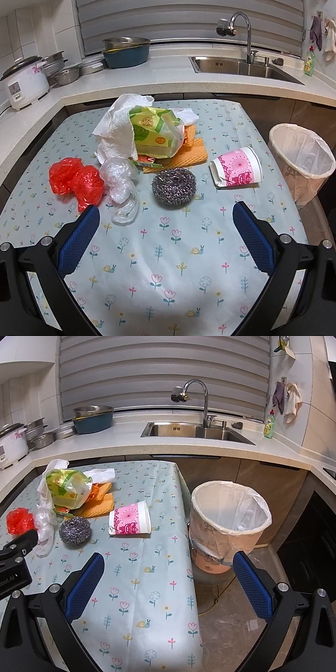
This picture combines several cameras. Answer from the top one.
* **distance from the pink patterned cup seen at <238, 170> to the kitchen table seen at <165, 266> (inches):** 8.1
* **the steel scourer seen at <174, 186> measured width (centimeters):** 7.3
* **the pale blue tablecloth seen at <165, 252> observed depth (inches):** 8.9
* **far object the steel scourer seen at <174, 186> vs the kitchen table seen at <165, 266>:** steel scourer
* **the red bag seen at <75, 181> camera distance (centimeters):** 28.9
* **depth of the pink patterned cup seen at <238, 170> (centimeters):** 29.0
